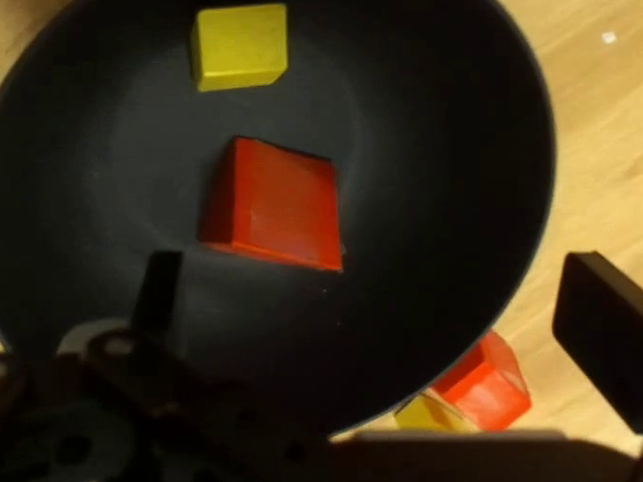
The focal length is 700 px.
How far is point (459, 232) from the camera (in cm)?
23.6
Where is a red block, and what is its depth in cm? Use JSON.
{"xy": [285, 202], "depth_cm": 24.1}
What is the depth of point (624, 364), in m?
0.135
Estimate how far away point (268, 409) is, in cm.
9.2
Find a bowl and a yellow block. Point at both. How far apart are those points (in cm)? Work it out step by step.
Bowl: at (451, 82), depth ≈ 21.9 cm
Yellow block: at (241, 47), depth ≈ 21.7 cm
Gap in the image plane ≈ 6.7 cm
Depth gap = 21.9 - 21.7 = 0.2 cm
Distance = sqrt(gap in the image plane^2 + depth gap^2) = sqrt(6.7^2 + 0.2^2) = 6.7 cm
